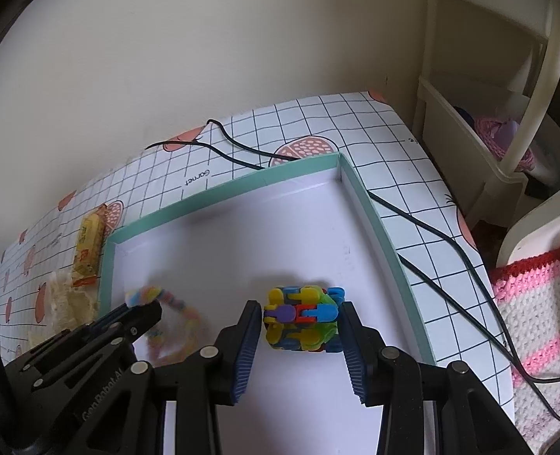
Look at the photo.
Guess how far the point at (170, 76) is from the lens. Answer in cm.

26.6 cm

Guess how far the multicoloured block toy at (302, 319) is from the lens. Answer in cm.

10.3 cm

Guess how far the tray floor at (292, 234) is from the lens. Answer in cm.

18.1 cm

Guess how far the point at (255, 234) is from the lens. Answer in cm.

18.7 cm

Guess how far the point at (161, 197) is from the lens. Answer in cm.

24.5 cm

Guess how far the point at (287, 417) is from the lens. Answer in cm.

11.6 cm

